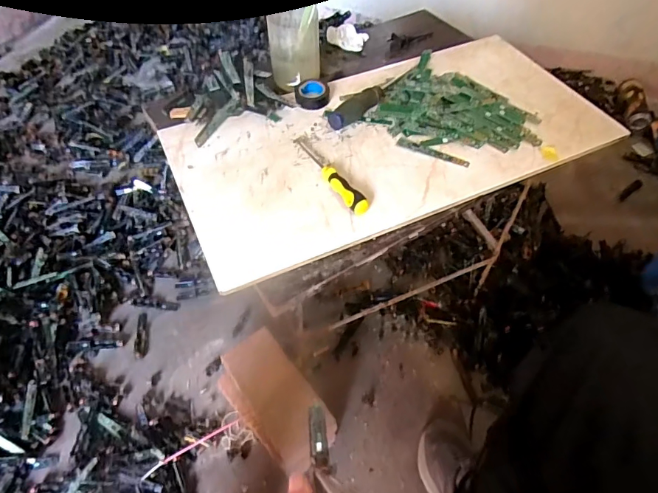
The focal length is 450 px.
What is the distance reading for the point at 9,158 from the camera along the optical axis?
3.787 ft

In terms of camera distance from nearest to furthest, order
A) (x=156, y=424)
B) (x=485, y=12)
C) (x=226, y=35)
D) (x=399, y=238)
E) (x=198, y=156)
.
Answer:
(x=399, y=238) → (x=198, y=156) → (x=156, y=424) → (x=485, y=12) → (x=226, y=35)

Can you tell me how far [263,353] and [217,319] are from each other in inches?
7.18

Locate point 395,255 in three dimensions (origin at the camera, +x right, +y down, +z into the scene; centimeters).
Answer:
(14.8, 2.1, 101.6)

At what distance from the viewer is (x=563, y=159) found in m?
0.591

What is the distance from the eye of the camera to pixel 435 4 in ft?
4.274

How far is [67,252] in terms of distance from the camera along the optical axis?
3.148 feet

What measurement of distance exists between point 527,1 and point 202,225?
1169mm

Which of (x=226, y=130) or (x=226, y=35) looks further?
(x=226, y=35)

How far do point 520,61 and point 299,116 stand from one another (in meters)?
0.373

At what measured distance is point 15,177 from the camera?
1125 millimetres

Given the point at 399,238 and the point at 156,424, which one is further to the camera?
the point at 156,424

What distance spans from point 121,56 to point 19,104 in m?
0.318

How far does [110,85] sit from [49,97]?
0.167 metres

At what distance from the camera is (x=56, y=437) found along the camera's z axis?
77.8 centimetres

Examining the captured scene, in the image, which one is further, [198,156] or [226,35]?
[226,35]

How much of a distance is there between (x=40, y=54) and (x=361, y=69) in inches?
47.11

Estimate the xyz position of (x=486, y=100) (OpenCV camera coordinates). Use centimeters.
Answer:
(22.2, -20.6, 63.9)

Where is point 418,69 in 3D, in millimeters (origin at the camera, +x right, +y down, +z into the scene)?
(137, -269, 692)

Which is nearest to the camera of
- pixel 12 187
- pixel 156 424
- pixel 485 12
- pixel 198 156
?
pixel 198 156

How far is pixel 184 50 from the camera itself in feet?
4.509

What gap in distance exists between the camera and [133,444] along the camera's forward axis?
75.5cm

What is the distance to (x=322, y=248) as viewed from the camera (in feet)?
1.669
